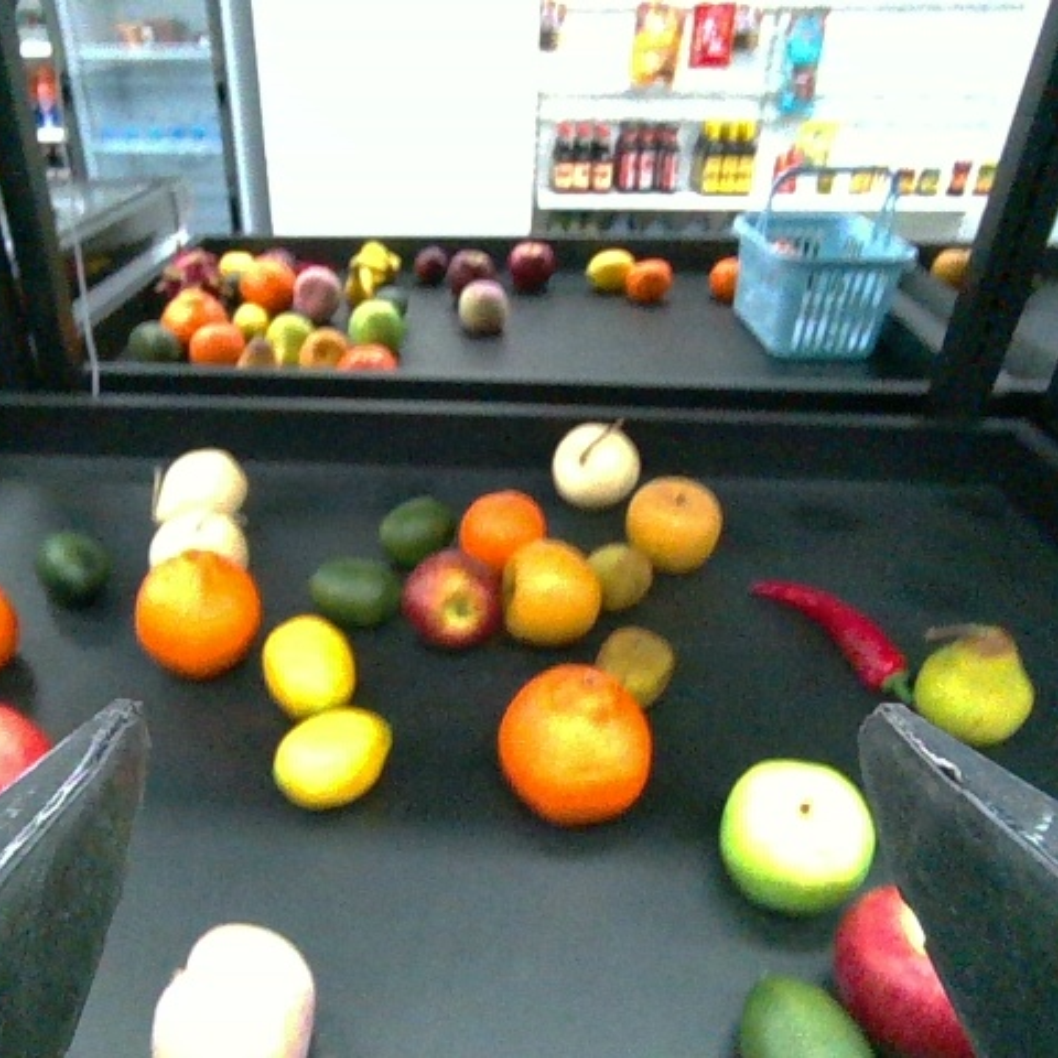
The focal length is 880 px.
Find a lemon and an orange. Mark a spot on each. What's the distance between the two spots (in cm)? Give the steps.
Lemon: pixel (309, 666), depth ≈ 65.7 cm
Orange: pixel (574, 737), depth ≈ 56.1 cm
Difference across the image ≈ 18.4 cm
Depth difference = 65.7 − 56.1 = 9.6 cm
Total distance = √(difference across the image² + depth difference²) = √(18.4² + 9.6²) = 20.8 cm
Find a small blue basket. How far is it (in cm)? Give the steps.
Position in the image: (818, 274)
Opposite edges: (741, 263), (911, 263)
Span in the image = 911 − 741 = 170 px
True span ≈ 27.3 cm
Distance = focal length × true span / span in the image = 880 × 27.3 / 170 = 141.3 cm
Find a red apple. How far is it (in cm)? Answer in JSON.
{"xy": [882, 970], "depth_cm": 45.5}
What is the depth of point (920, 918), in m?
0.09
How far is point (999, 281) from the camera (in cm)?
95.5
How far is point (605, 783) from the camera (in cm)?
55.6
